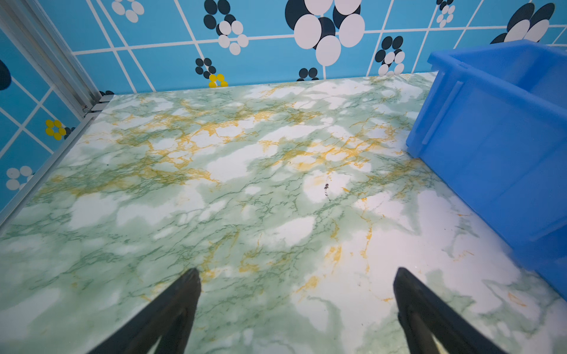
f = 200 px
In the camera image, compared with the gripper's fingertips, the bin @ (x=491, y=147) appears higher.
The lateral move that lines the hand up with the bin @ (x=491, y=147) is 18.7 centimeters right.
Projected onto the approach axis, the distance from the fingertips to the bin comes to 10.9 centimeters.
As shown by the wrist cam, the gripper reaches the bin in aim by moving up.
